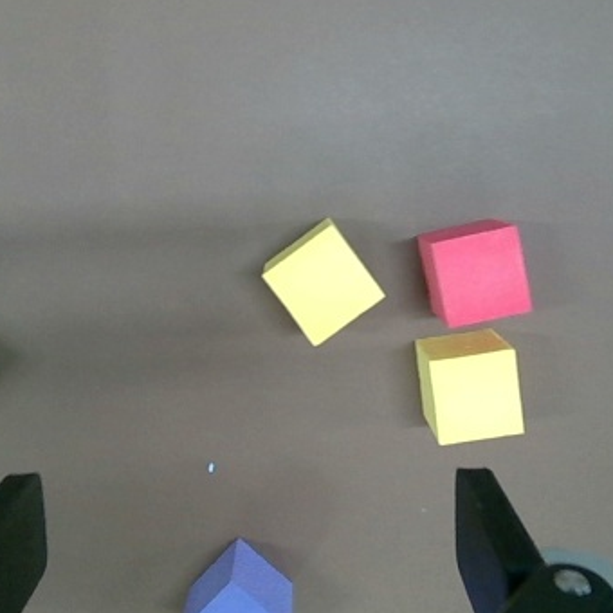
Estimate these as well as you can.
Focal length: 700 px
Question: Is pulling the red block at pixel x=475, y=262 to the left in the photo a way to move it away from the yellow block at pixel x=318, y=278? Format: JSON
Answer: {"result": "no"}

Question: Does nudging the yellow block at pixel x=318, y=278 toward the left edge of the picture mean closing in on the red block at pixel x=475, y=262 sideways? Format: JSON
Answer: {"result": "no"}

